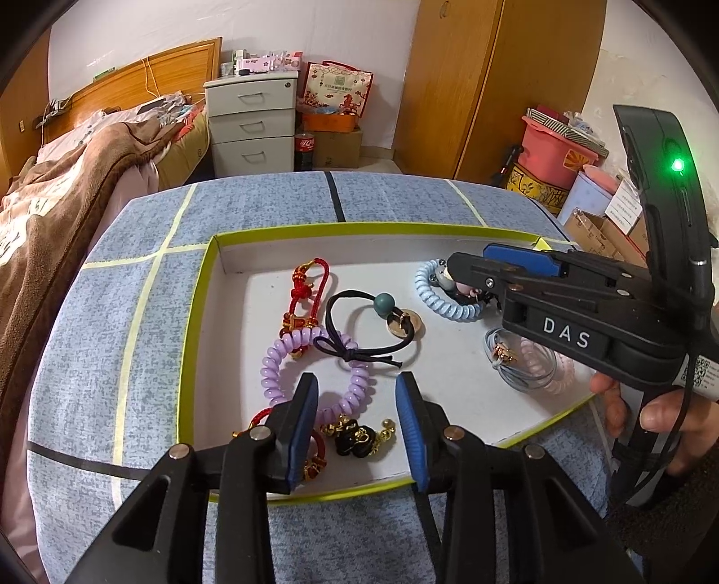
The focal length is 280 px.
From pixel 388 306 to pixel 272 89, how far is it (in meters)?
1.146

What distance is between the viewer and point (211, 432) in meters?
0.109

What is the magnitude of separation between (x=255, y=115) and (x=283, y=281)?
1126mm

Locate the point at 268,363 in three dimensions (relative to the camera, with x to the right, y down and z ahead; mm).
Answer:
(-41, 26, 126)

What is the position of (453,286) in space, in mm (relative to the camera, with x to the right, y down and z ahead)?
(68, -16, 183)

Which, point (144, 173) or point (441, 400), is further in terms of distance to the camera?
point (144, 173)

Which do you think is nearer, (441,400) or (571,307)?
(571,307)

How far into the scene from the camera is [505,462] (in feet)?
0.213

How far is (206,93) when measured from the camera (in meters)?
0.735

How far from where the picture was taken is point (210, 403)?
11.7cm

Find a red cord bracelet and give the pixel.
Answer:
(315,454)

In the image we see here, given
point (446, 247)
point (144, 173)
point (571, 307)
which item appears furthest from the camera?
point (144, 173)

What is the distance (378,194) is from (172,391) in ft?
0.813

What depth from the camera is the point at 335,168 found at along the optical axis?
55.80 inches

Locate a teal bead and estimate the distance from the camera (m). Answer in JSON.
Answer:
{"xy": [383, 302], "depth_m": 0.162}

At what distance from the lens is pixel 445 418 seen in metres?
0.086

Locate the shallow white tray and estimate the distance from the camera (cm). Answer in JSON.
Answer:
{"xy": [454, 395], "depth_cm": 14.1}

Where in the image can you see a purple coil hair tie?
(288,355)

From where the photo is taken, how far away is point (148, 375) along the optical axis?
0.403ft

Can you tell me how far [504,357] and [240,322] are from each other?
158mm

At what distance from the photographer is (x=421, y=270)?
0.191 meters
